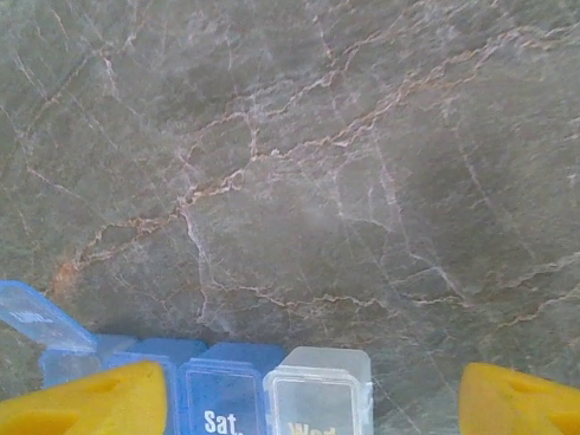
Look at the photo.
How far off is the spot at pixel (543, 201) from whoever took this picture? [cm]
Maybe 12.4 cm.
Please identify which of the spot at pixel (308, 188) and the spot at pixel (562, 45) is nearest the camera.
The spot at pixel (562, 45), I think.
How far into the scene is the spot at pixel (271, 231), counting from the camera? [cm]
Around 15.3 cm.
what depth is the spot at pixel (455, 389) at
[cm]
It's about 13.8 cm away.
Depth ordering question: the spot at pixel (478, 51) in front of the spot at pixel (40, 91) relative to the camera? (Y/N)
Y.
